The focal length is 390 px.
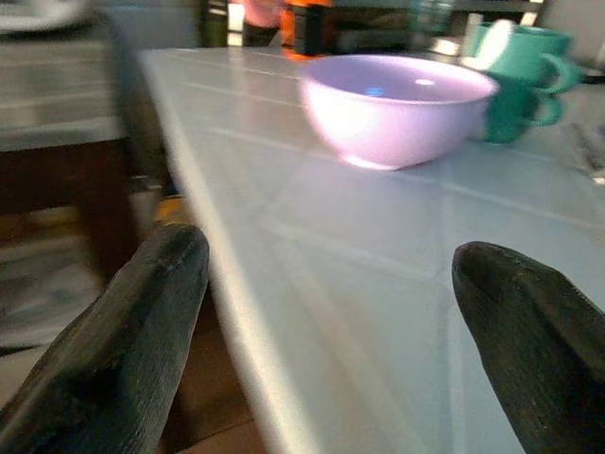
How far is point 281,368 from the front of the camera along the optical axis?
0.150 metres

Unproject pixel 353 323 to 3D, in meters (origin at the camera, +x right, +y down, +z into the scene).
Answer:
(0.021, 0.044, 0.169)

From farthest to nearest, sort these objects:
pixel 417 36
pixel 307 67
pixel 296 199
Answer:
pixel 417 36, pixel 307 67, pixel 296 199

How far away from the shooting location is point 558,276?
0.074 meters

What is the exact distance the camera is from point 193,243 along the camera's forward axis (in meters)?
0.089

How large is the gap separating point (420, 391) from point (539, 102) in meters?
0.289

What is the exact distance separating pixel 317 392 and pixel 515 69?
1.004 ft

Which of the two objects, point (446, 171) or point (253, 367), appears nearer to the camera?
point (253, 367)

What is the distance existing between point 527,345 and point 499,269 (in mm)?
17

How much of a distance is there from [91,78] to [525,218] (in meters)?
0.488

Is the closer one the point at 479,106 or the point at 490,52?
the point at 479,106

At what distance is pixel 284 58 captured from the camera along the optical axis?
0.622m

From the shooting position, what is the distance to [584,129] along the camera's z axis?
42.5cm

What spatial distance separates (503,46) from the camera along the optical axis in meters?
0.309

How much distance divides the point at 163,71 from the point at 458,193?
17.28 inches

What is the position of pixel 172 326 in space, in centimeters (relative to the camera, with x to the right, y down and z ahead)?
(-2.6, 2.0, 7.6)

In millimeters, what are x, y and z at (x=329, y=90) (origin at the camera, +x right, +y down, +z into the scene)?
(16, -90, 255)

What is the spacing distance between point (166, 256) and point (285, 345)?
9.4 centimetres

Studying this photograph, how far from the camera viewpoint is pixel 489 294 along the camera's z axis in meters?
0.083

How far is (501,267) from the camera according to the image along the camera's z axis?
0.081m

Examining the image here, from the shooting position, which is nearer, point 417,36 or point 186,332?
point 186,332

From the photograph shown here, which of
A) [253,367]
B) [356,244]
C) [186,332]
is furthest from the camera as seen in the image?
[356,244]

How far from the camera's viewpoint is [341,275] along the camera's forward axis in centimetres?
19.6
